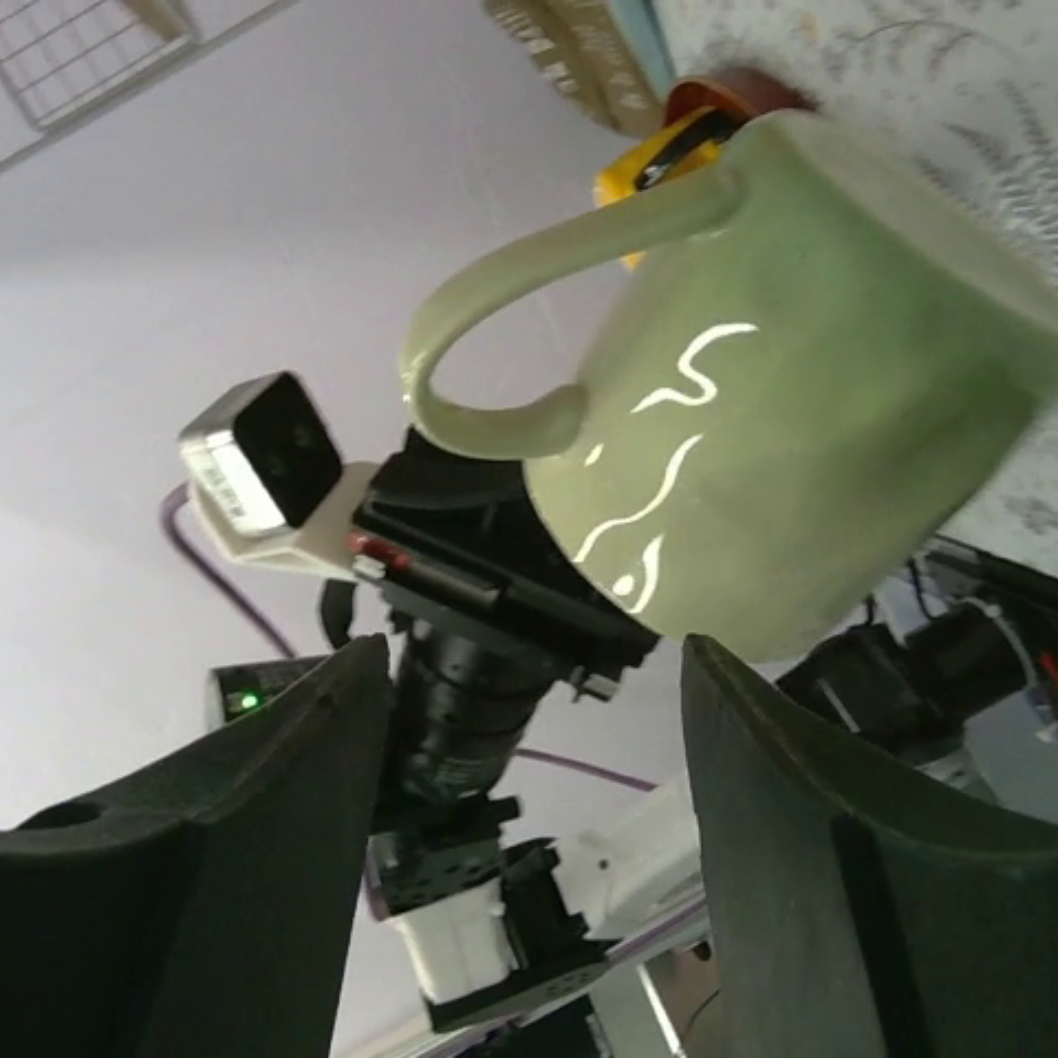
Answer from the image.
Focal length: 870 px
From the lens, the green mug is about 14.9 centimetres away.
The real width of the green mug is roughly 8.9 centimetres.
